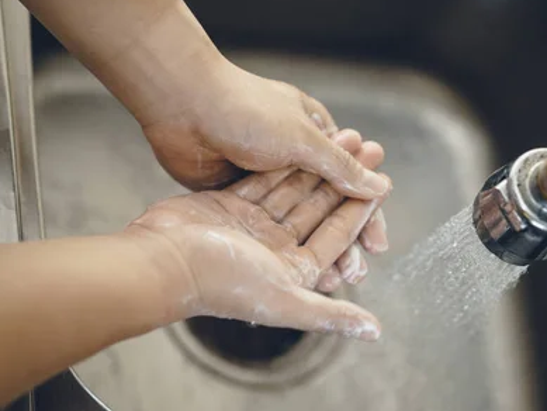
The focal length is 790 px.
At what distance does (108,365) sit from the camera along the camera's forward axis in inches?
27.1

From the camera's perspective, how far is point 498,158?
0.83 m

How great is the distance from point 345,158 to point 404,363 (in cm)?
22

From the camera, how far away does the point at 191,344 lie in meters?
0.72

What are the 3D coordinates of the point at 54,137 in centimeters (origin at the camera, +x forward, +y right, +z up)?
(79, -21, 7)

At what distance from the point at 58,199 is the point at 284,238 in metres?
0.24

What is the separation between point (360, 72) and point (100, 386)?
42 cm

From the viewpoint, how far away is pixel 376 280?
0.78 m

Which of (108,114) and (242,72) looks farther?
(108,114)

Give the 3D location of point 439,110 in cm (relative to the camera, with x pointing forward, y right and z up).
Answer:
(85, 18, 10)

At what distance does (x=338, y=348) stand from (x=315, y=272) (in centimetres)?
14

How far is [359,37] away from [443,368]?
1.16 ft

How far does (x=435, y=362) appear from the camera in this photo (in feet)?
2.46

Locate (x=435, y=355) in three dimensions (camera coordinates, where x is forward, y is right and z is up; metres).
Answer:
(0.75, 0.16, -0.14)

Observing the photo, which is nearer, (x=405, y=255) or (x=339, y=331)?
(x=339, y=331)

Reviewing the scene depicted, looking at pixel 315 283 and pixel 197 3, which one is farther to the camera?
pixel 197 3

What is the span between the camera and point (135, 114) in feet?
2.09

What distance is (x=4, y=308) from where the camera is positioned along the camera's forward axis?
414 mm

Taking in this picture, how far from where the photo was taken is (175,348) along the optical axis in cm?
72

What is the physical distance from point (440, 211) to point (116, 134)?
339 millimetres

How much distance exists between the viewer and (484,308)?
0.76 metres
